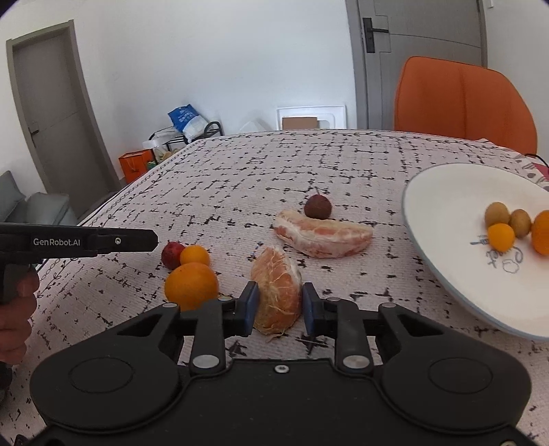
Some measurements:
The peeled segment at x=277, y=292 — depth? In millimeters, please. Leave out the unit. 131
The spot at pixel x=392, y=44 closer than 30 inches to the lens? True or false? False.
